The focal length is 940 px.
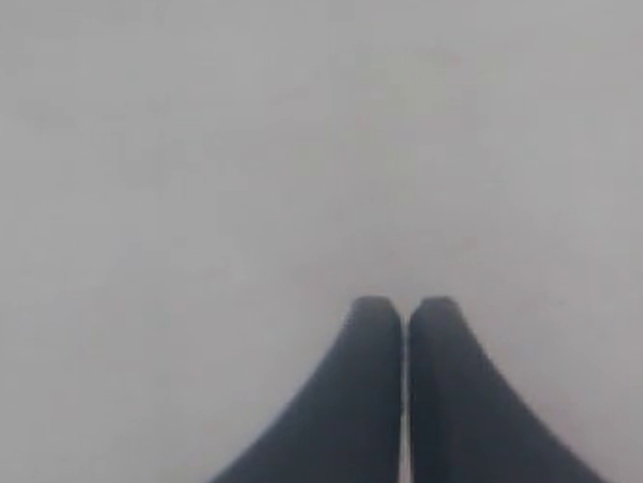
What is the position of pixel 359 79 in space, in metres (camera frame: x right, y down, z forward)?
(0.013, -0.056, 0.323)

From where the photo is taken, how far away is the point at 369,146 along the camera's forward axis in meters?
0.312

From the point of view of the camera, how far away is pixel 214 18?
33.8cm

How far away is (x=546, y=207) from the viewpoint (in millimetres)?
298

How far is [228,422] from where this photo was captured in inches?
11.17

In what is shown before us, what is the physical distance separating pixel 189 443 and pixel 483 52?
6.29 inches

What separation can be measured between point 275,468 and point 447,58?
0.262 meters

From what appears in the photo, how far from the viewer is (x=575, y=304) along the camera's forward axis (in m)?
0.286

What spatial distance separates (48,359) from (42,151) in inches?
2.79

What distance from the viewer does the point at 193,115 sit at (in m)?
0.322

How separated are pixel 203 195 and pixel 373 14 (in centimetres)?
9.0

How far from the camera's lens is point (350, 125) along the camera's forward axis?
0.316 meters

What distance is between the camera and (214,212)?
30.8cm

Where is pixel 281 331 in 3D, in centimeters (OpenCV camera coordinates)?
(-1.2, 2.7, 29.2)

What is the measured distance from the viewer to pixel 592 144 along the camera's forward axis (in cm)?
30.5

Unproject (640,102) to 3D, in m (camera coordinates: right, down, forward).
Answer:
(0.109, -0.047, 0.310)

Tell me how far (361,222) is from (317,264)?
0.019 m

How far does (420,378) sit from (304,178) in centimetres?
21.6
